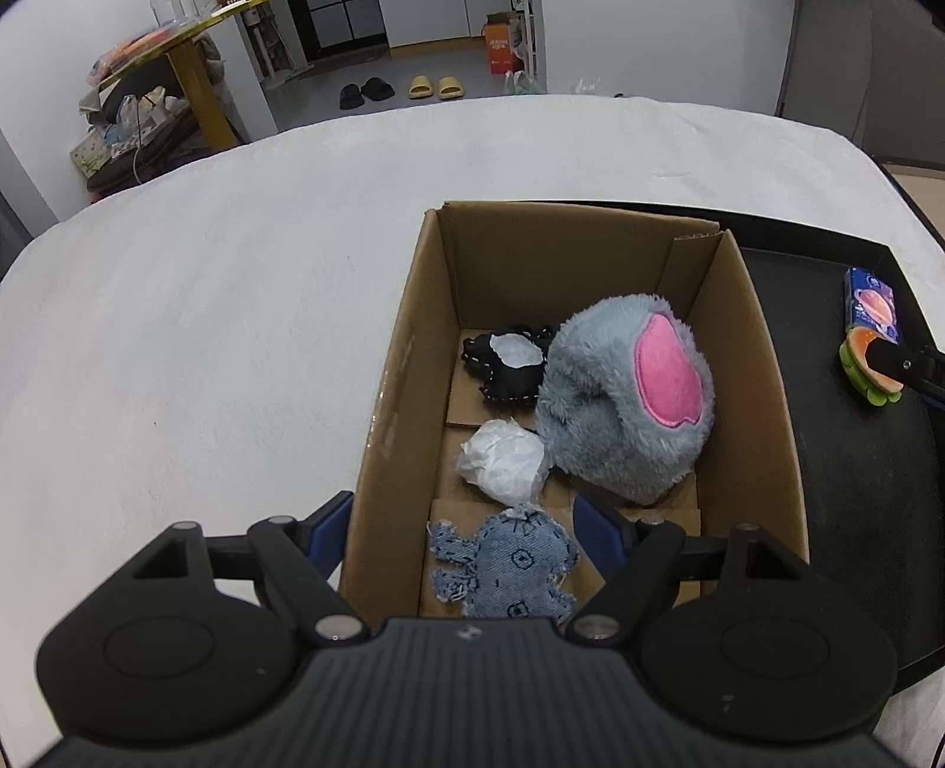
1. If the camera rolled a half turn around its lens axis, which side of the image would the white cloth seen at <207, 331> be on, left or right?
Right.
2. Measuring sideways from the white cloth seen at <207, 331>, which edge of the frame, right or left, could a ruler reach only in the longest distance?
Right.
